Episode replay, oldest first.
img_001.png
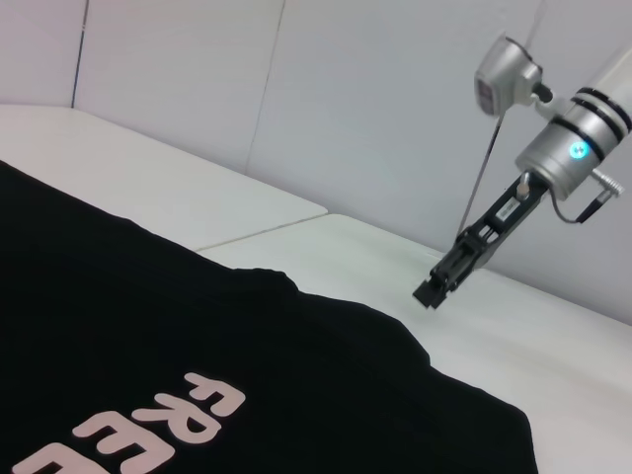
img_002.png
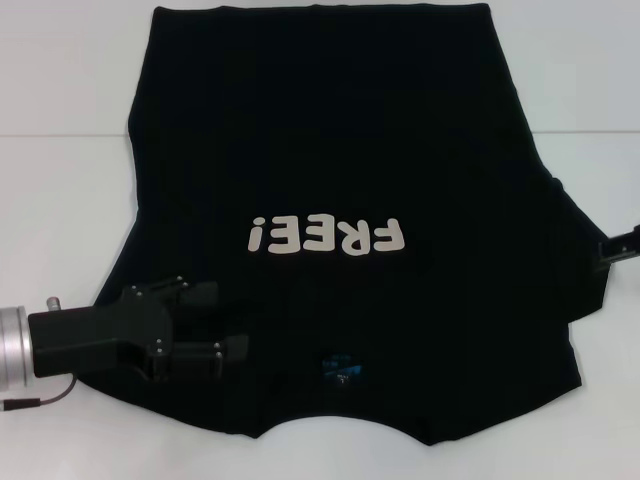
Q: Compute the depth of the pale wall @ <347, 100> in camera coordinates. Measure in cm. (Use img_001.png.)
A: about 88.1 centimetres
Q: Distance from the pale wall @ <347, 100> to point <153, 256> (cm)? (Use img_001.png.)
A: about 42.9 centimetres
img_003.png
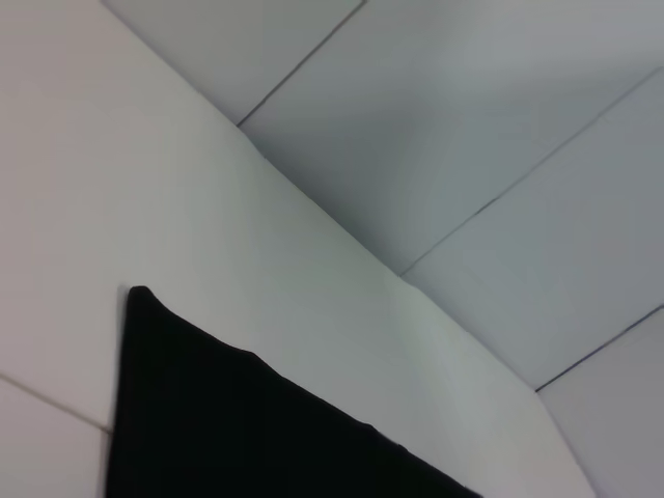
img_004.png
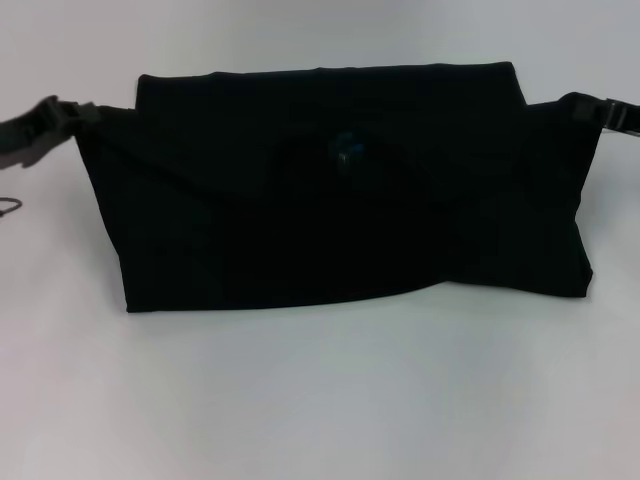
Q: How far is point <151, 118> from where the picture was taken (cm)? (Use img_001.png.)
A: about 102.0 centimetres
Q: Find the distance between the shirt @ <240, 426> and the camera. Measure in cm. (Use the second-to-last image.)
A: about 39.4 centimetres
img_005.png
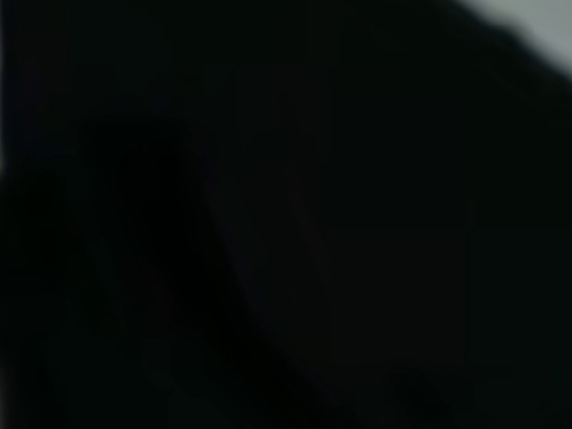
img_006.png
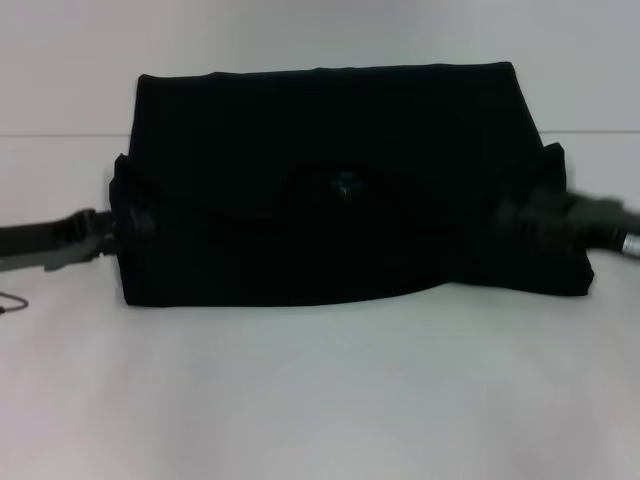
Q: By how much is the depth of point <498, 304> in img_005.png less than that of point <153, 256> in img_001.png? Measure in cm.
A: 18.0 centimetres
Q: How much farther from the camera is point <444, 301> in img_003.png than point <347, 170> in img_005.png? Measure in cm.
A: 64.1 centimetres
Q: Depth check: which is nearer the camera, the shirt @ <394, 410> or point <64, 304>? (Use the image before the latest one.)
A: point <64, 304>
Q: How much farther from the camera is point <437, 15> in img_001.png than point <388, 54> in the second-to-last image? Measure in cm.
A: 37.5 centimetres
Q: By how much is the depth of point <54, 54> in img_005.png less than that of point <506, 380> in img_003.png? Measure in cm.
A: 71.9 centimetres
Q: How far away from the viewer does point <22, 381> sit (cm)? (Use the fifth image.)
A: about 24.2 centimetres
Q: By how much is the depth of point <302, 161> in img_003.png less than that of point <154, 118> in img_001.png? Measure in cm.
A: 14.0 centimetres
